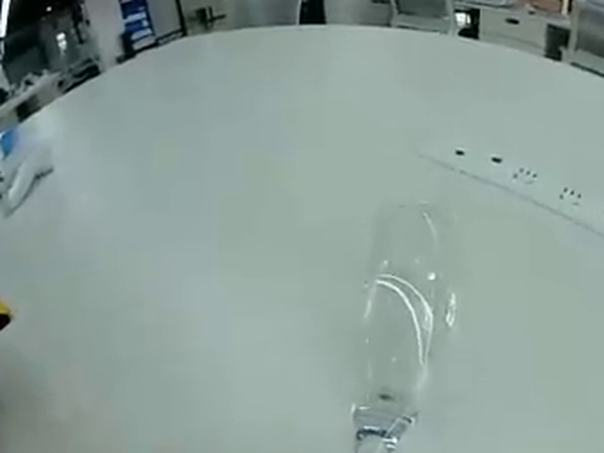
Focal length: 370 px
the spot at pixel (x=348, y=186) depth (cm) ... 30
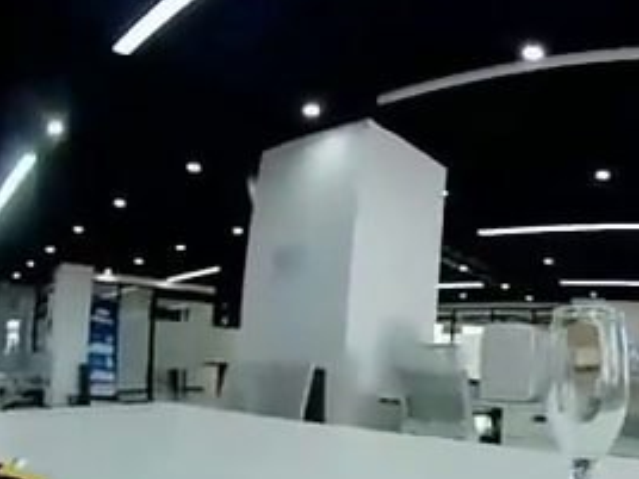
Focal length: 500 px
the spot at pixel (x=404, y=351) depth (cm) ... 324
